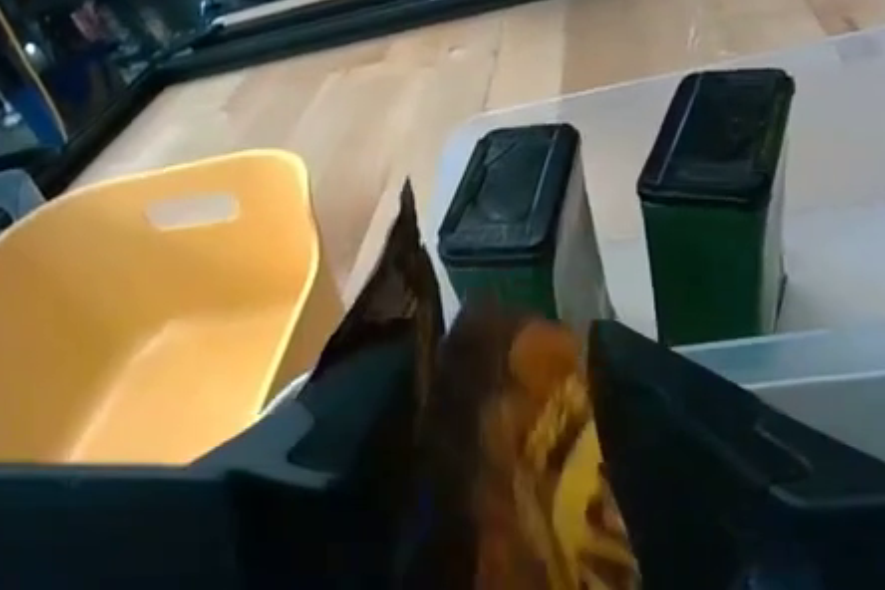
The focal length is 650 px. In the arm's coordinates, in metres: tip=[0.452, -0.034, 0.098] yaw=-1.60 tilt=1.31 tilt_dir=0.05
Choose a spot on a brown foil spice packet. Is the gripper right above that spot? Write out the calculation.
Brown foil spice packet: pixel (501, 397)
Spot straight below the gripper: (496, 387)
Gap right in the picture ≈ 0.000 m
Gap up in the picture ≈ -0.001 m
Picture right, in the arm's axes = (cos(yaw), sin(yaw)) = (cos(-1.60), sin(-1.60)) = (-0.029, -1.000)
Picture up, in the arm's axes = (-sin(yaw), cos(yaw)) = (1.000, -0.029)
Move = gap right · picture right + gap up · picture up = 0.000 · (-0.029, -1.000) + (-0.001) · (1.000, -0.029) = (-0.001, 0.000) m
Goal = tip + move = (0.452, -0.034) + (-0.001, 0.000) = (0.451, -0.034) m
Length of the move = √((-0.001)² + 0.000²) = 0.001 m
Lined up (within 0.02 m)? 0.001 < 0.02, so yes
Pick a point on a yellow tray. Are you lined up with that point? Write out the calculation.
Yellow tray: pixel (142, 311)
Spot straight below the gripper: (496, 387)
Gap right in the picture ≈ -0.172 m
Gap up in the picture ≈ 0.146 m
Picture right, in the arm's axes = (cos(yaw), sin(yaw)) = (cos(-1.60), sin(-1.60)) = (-0.029, -1.000)
Picture up, in the arm's axes = (-sin(yaw), cos(yaw)) = (1.000, -0.029)
Move = gap right · picture right + gap up · picture up = -0.172 · (-0.029, -1.000) + 0.146 · (1.000, -0.029) = (0.151, 0.168) m
Goal = tip + move = (0.452, -0.034) + (0.151, 0.168) = (0.603, 0.134) m
Length of the move = √(0.151² + 0.168²) = 0.226 m
Lined up (within 0.02 m)? 0.226 ≥ 0.02, so no
